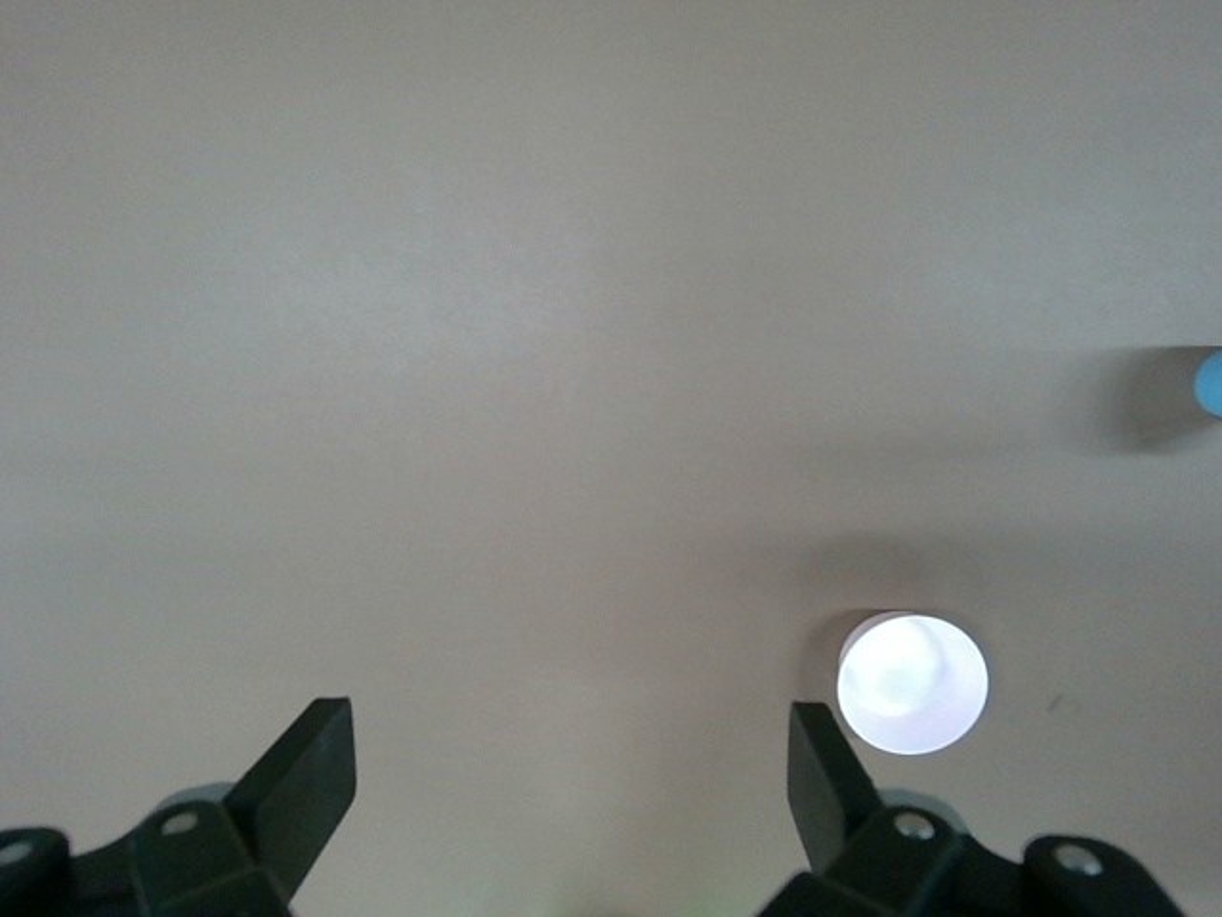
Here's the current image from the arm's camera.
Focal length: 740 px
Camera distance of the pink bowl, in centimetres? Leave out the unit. 61.2
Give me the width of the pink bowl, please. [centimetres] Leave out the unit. 11.9
